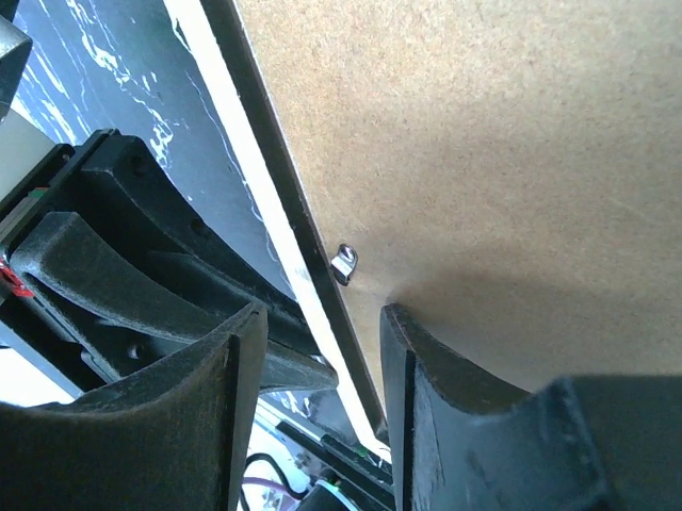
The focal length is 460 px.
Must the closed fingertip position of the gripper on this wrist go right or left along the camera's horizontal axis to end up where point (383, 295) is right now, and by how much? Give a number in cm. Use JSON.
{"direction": "right", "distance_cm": 2.0}

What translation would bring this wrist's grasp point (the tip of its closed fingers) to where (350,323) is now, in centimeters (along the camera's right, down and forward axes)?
(1.0, 0.7, 3.1)

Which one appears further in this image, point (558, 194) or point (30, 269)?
point (30, 269)

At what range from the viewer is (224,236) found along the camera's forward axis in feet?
0.817

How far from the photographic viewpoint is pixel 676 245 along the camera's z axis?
0.076 metres

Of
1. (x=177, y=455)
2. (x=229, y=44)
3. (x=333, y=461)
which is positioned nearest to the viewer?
(x=177, y=455)

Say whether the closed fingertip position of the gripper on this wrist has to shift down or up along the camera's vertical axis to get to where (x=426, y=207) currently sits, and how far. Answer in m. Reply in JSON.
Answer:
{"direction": "up", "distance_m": 0.031}

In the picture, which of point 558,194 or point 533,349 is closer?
point 558,194

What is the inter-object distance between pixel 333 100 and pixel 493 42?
0.145 ft

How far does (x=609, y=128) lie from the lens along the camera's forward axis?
72 mm

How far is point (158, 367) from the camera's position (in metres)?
0.091

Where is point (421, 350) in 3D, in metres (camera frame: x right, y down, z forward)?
(0.017, 0.021, 0.099)

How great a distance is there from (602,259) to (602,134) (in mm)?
26

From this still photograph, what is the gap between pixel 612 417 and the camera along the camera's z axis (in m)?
0.032

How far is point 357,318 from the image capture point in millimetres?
174

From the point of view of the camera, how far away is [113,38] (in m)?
0.207

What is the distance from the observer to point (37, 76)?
322 millimetres

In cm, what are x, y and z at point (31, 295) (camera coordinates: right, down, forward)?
(-9.5, 1.2, 14.2)

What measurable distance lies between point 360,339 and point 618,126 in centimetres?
12.9

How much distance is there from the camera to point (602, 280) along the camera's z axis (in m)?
0.090

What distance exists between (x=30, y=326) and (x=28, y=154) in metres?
0.057

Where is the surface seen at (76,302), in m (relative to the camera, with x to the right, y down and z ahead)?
(-0.079, 0.014, 0.138)

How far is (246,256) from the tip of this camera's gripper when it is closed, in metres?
0.106

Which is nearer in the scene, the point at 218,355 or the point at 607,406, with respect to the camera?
the point at 607,406

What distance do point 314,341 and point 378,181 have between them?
9.7 centimetres

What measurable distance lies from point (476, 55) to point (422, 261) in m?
0.057

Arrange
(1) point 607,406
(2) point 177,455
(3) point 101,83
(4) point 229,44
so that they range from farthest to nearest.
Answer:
(3) point 101,83 > (4) point 229,44 > (2) point 177,455 > (1) point 607,406
